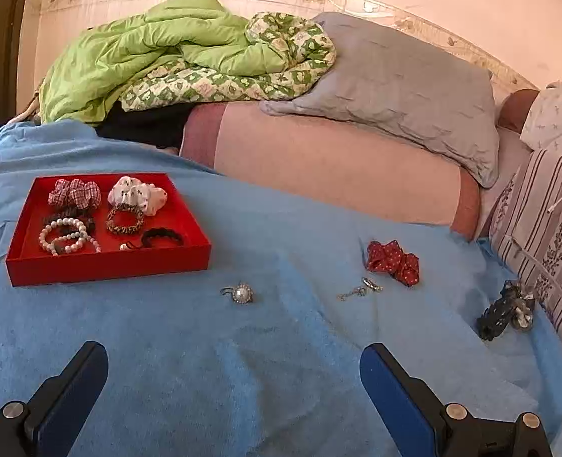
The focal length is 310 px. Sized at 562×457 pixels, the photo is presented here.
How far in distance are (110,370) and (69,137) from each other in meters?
0.67

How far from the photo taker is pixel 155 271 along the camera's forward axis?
0.32 metres

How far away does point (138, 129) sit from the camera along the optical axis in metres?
0.72

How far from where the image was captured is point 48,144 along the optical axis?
526mm

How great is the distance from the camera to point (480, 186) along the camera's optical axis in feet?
2.48

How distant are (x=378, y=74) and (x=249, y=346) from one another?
0.70 m

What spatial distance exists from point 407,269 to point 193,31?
2.359ft

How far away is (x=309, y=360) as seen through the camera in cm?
27.6

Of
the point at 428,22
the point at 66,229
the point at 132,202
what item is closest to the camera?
the point at 66,229

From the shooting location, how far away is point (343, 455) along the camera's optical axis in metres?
0.19

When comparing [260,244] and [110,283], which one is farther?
[260,244]

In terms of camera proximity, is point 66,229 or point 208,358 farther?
point 66,229

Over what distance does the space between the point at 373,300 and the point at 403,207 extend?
408 mm

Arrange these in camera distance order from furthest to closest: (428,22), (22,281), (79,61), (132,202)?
(428,22)
(79,61)
(132,202)
(22,281)

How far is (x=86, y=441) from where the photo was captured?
14.0 cm

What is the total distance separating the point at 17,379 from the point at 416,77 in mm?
946

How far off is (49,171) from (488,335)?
2.609 ft

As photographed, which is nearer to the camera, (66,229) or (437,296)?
(66,229)

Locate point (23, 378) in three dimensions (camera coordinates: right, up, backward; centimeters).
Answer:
(-19.7, -11.5, -15.6)

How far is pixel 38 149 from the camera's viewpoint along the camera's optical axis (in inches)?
20.07

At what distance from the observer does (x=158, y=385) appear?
20.4cm

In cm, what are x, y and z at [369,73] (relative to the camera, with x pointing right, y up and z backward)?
(23.2, 38.6, -68.1)

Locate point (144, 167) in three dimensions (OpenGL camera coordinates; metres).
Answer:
(-0.285, 0.135, -0.602)
